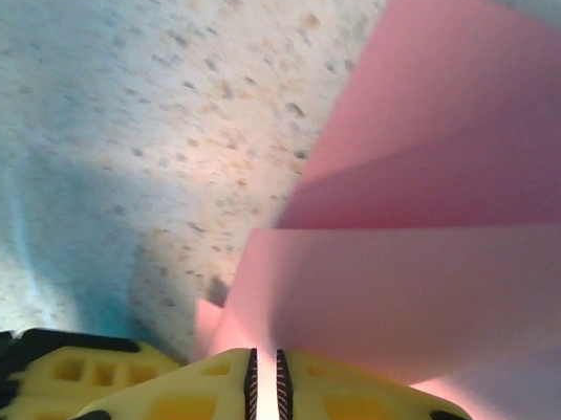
Distance from camera: which is greater, point 155,176 or point 198,58?
a) point 155,176
b) point 198,58
a
Distance from camera: which is greater, point 203,117 or point 351,189?
a) point 351,189
b) point 203,117
b
Distance from camera: which is greater, point 79,174 or point 525,321?
a) point 525,321
b) point 79,174
b
What's the range from the camera to point 328,201?
a) 8.5 inches
b) 3.9 inches
b
